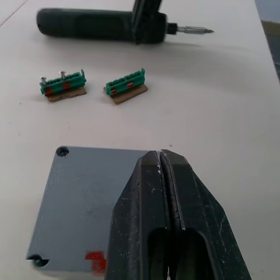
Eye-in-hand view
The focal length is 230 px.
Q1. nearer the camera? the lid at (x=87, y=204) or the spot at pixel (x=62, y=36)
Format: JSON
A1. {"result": "lid at (x=87, y=204)"}

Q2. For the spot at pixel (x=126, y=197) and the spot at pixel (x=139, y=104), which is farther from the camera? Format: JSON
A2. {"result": "spot at pixel (x=139, y=104)"}

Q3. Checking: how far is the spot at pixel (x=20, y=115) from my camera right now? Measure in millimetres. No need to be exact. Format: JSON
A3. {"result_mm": 215}

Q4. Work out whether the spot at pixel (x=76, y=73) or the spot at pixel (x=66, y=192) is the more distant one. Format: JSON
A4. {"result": "spot at pixel (x=76, y=73)"}

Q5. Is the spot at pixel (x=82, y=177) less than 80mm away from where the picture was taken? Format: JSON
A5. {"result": false}

